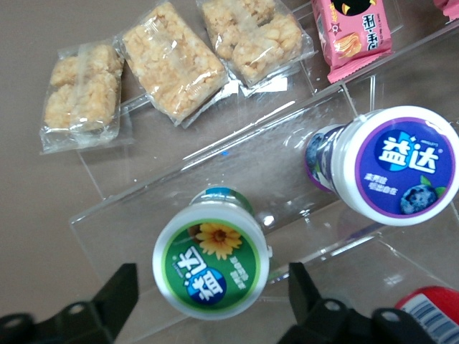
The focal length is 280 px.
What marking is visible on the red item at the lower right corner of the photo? A barcode
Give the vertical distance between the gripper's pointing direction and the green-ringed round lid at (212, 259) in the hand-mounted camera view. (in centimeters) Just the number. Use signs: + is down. -1.8
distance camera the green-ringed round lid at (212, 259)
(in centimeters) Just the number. 12.5
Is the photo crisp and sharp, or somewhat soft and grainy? Somewhat soft and grainy
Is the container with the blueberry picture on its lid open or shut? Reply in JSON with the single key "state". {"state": "shut"}
